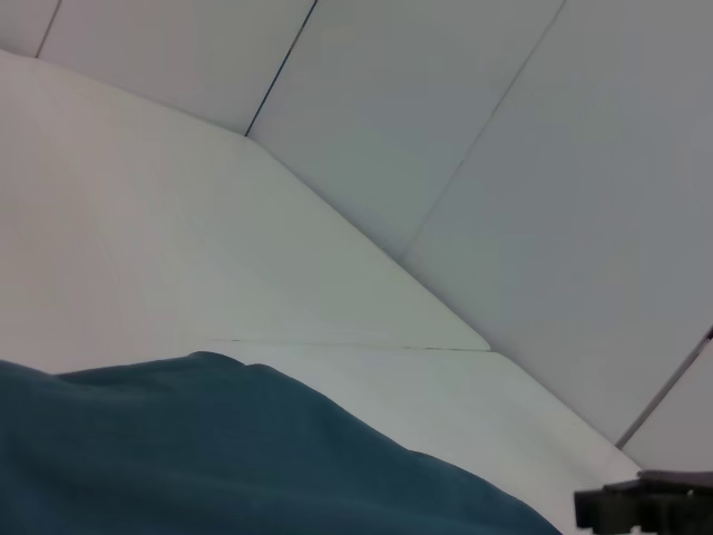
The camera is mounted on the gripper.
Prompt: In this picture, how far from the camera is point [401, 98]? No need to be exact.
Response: Approx. 102 cm.

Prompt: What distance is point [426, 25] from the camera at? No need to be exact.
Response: Approx. 100 cm.

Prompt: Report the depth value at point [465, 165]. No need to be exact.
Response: Approx. 95 cm.

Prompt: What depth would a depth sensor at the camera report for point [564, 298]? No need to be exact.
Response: Approx. 85 cm.

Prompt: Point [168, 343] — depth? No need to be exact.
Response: Approx. 45 cm.

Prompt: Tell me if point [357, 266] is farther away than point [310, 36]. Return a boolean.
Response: False

